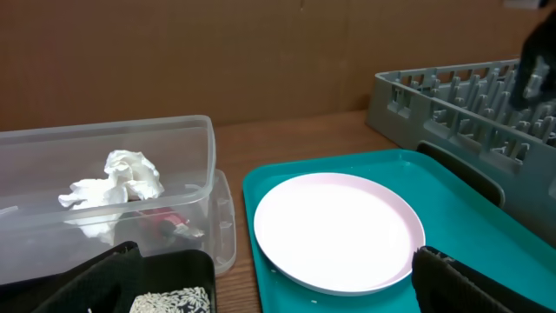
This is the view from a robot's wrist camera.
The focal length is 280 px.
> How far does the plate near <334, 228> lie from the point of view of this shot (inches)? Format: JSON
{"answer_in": 13.1}
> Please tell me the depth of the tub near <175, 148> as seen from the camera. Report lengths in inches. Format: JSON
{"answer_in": 15.3}
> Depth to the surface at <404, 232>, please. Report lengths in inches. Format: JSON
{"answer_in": 12.6}
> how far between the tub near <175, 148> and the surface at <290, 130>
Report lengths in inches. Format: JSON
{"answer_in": 10.3}
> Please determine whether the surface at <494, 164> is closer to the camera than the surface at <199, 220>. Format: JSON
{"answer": false}
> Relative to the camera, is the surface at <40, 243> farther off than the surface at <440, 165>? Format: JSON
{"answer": false}
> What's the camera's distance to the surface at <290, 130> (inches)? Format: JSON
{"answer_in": 23.0}
